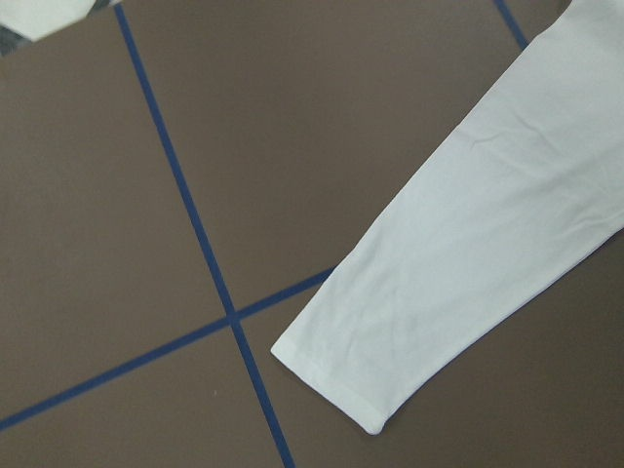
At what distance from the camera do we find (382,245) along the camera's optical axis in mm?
461

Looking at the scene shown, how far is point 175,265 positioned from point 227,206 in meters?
0.08

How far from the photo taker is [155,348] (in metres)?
0.46

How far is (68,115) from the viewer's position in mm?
526

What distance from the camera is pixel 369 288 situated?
45.4cm

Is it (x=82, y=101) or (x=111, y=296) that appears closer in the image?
(x=111, y=296)

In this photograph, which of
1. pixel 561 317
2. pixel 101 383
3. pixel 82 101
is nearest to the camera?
pixel 561 317

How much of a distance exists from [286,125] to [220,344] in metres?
0.24

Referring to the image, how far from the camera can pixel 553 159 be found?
463 mm

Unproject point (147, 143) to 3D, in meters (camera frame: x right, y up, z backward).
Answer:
(-0.185, 0.105, -0.510)

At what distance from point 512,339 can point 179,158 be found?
39.1 centimetres

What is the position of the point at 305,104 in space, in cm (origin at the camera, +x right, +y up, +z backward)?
(-0.8, 14.6, -50.2)

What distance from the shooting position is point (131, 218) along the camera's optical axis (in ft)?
1.62

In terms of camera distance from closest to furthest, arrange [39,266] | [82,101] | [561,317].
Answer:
[561,317] < [39,266] < [82,101]

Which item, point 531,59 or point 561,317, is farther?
point 531,59

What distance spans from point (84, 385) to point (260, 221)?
24.5 centimetres

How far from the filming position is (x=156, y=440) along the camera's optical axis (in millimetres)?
444

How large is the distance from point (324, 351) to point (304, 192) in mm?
165

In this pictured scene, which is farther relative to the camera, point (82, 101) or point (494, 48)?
point (82, 101)

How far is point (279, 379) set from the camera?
44.5 centimetres

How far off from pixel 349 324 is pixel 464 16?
36.3 cm

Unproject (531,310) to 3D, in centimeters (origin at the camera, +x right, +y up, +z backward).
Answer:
(21.0, -7.1, -43.5)

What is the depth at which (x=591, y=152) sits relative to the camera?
0.46m
